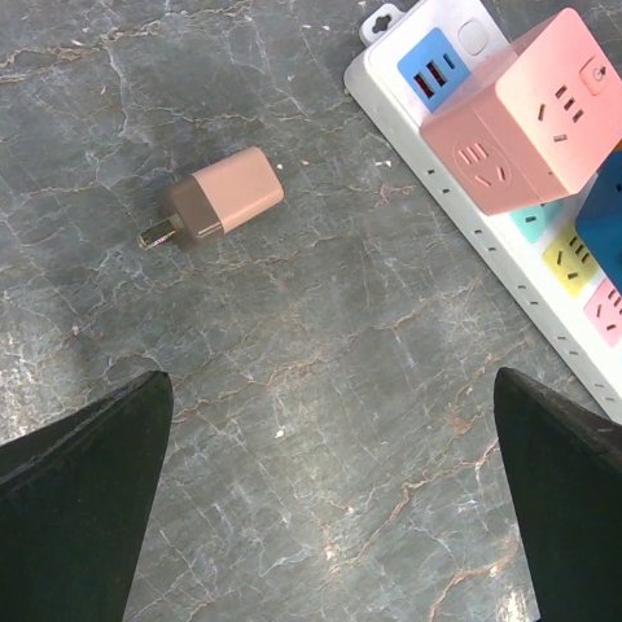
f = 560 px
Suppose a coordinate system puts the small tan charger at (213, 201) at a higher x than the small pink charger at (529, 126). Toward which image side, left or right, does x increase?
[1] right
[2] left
2
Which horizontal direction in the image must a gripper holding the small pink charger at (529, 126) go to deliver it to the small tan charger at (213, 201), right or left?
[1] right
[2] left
2
